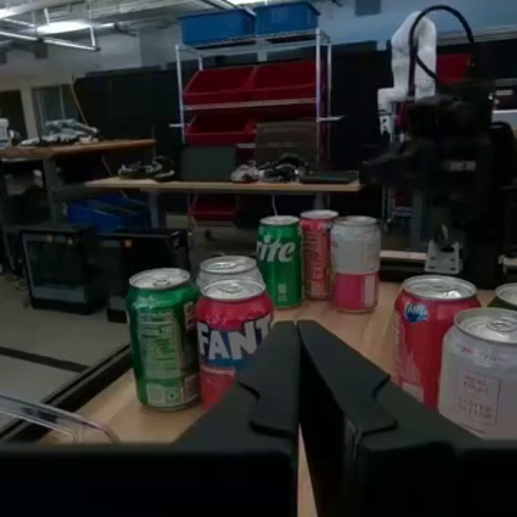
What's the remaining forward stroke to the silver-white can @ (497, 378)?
13.1 centimetres.

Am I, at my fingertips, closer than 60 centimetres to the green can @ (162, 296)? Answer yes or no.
Yes.

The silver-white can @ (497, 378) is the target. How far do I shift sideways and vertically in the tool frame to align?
Right 13.3 centimetres and down 9.7 centimetres.

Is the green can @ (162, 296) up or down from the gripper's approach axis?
Down.

